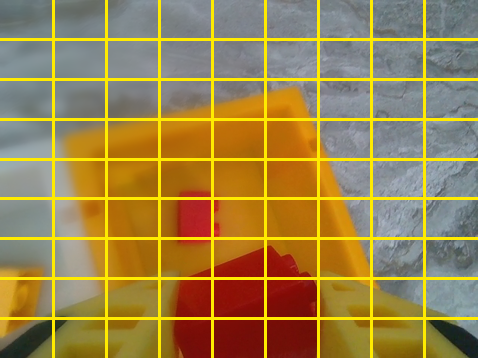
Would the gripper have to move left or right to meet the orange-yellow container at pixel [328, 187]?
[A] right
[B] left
A
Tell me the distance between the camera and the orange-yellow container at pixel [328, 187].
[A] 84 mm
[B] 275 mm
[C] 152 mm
C
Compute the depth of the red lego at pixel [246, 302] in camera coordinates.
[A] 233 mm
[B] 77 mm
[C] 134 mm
B
